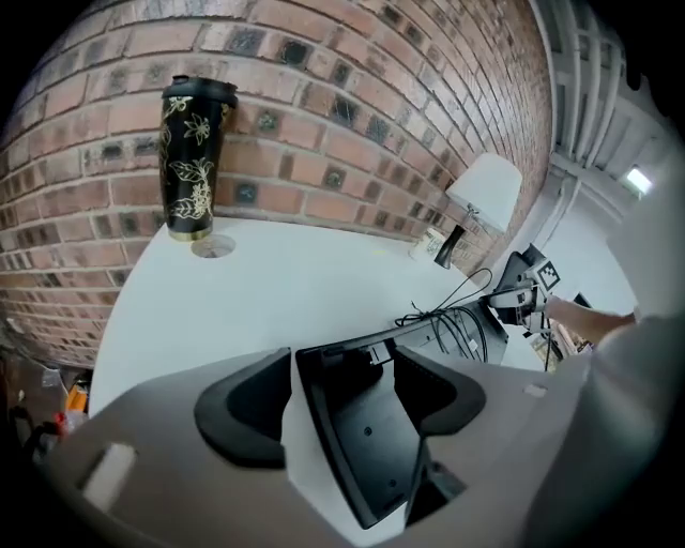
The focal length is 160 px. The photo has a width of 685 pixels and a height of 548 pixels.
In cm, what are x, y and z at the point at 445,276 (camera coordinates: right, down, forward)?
(29.5, 1.5, 41.1)

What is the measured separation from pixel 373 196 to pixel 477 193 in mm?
277

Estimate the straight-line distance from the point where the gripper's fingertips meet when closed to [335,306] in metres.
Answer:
0.075

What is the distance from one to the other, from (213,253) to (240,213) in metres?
0.116

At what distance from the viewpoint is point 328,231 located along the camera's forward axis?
0.340 metres

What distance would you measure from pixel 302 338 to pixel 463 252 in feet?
3.695

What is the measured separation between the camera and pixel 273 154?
215 mm

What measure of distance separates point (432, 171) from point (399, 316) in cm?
41.3

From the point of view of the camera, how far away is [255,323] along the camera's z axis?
129mm

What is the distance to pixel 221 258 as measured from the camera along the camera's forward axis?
0.169 m

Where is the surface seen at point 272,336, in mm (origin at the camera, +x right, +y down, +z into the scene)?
(-59, 56, 127)

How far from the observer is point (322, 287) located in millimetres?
199

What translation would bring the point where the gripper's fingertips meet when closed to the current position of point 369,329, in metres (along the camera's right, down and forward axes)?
(0.024, 0.011, 0.063)

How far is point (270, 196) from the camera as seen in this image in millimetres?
259

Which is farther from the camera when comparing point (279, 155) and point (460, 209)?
point (460, 209)

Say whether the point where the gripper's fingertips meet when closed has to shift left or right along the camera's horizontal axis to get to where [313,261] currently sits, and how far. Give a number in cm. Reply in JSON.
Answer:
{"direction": "left", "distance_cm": 5.0}

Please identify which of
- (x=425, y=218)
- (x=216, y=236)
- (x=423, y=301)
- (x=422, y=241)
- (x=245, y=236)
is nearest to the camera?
(x=216, y=236)

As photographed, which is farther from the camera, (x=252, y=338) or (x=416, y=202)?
(x=416, y=202)

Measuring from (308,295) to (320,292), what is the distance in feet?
0.054

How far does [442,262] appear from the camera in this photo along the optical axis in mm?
467

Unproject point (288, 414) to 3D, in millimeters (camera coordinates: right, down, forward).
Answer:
(-36, 96, 85)

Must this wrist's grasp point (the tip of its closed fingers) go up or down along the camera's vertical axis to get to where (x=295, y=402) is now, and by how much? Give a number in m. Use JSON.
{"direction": "down", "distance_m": 0.039}

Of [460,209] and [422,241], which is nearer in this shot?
[422,241]

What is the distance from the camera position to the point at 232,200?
0.761 feet

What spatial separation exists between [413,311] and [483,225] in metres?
1.002

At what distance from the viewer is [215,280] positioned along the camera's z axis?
144 millimetres

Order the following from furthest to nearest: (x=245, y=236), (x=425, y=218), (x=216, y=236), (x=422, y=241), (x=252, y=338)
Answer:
(x=425, y=218)
(x=422, y=241)
(x=245, y=236)
(x=216, y=236)
(x=252, y=338)
